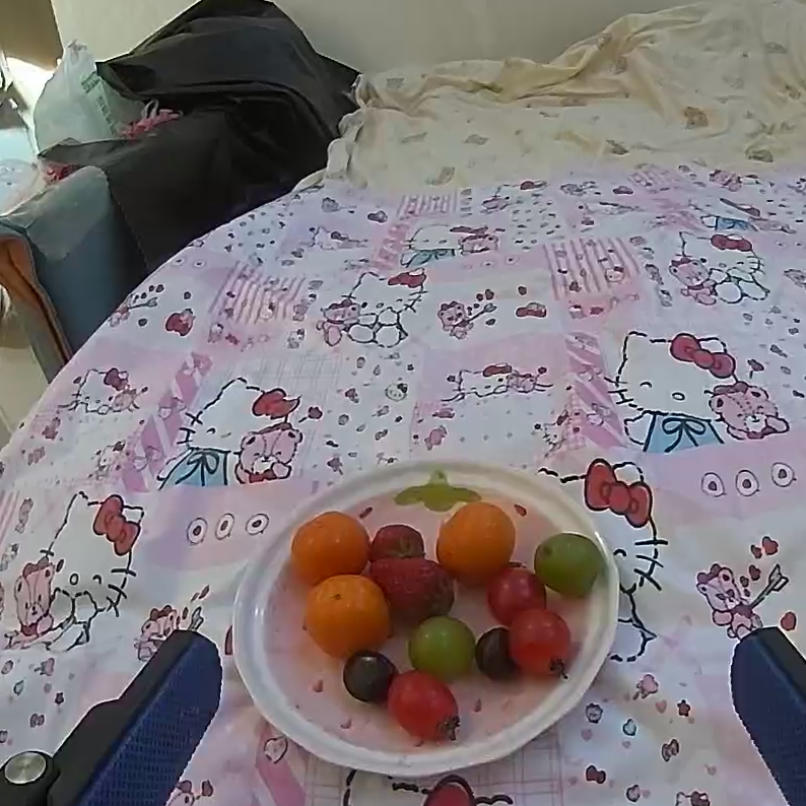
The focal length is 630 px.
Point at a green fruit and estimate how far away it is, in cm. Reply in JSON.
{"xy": [564, 562], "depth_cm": 30.1}
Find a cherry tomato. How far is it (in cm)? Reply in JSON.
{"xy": [542, 645], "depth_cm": 27.5}
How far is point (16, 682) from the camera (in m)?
0.266
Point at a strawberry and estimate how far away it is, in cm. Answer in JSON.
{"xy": [418, 590], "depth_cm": 31.0}
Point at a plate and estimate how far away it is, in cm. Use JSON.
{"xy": [288, 677], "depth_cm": 29.3}
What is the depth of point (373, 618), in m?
0.298
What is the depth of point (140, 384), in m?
0.473
